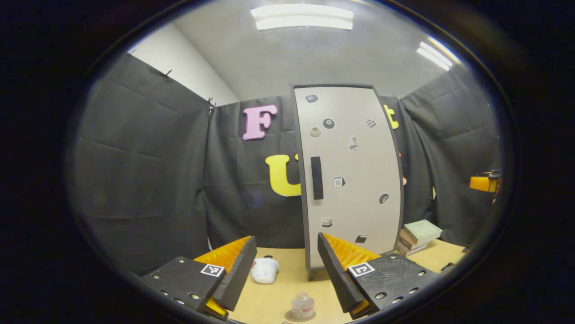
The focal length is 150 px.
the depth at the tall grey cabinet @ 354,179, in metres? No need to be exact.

0.43 metres

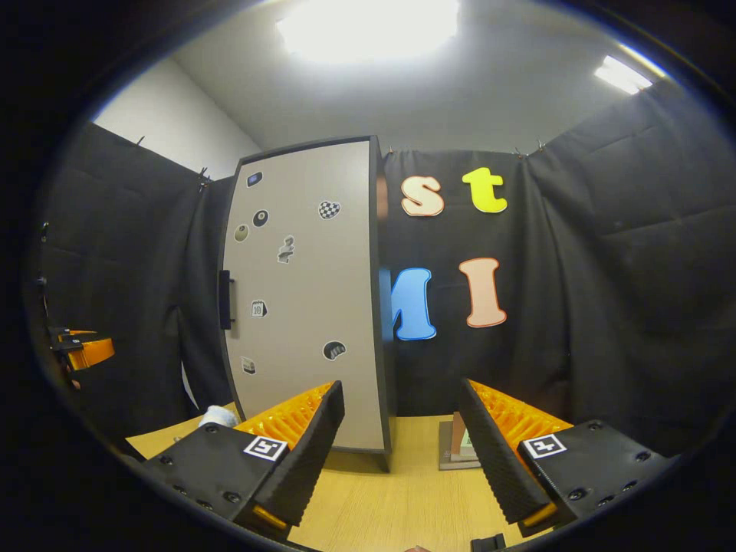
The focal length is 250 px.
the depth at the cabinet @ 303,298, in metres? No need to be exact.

0.46 metres

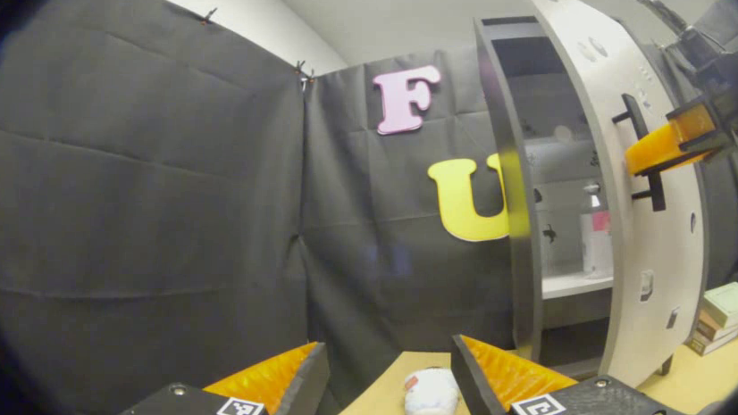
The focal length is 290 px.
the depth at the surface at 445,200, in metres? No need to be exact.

0.97 metres

